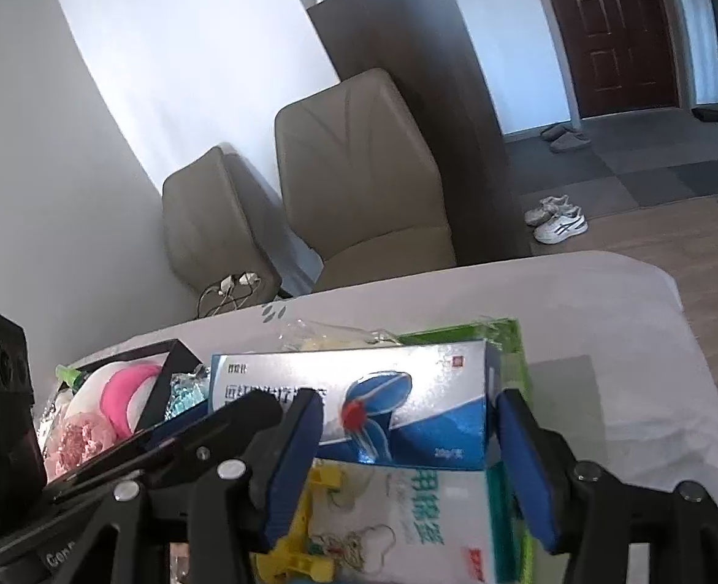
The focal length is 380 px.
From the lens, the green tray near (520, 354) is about 7.8 in away.
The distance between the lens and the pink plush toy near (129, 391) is 10.9 in.
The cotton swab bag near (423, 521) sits 5.7 in from the camera.
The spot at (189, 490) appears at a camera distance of 2.9 in.
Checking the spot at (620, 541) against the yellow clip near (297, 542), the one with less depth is the spot at (620, 541).
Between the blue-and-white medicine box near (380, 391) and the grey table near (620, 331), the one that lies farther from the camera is the grey table.
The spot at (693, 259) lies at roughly 37.5 in from the camera.
